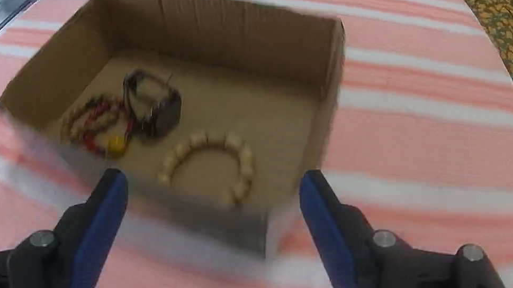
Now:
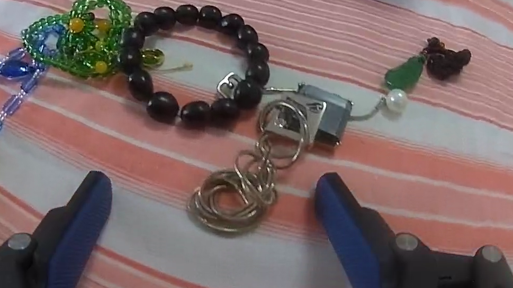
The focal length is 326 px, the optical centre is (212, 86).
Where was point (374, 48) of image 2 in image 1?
out of view
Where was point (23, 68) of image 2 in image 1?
out of view
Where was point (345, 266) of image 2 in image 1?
on the gripper
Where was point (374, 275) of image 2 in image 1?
on the gripper
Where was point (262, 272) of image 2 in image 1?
out of view
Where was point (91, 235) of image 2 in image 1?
on the gripper
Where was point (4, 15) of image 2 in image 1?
out of view
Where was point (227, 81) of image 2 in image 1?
out of view
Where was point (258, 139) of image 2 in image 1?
out of view
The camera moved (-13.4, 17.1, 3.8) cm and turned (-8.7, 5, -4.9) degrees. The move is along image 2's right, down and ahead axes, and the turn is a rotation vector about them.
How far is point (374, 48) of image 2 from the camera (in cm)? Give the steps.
In image 1: out of view, so can't triangulate
Depth by eye ≈ 16.9 cm
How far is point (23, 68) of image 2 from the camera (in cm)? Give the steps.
In image 1: out of view, so can't triangulate
Depth by eye ≈ 15.2 cm
